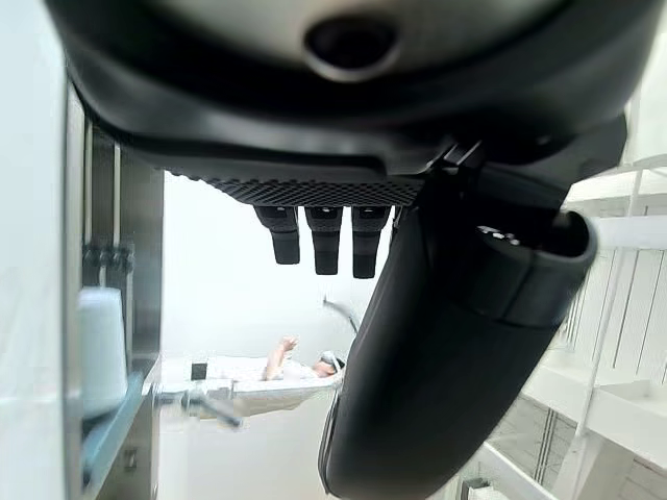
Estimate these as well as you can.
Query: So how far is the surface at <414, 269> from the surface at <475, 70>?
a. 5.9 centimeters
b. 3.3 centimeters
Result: b
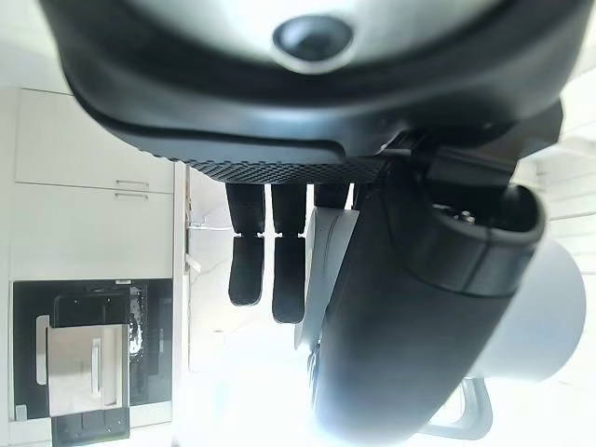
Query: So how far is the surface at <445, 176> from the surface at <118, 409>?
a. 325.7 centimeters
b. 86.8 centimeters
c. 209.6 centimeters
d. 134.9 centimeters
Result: d
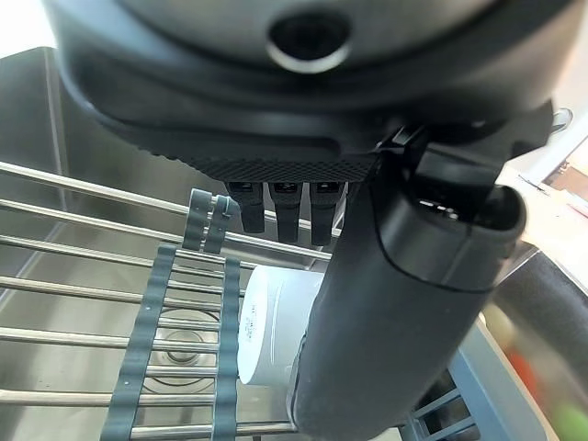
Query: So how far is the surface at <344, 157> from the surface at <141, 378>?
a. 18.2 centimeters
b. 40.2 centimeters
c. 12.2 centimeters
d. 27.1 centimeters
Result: a
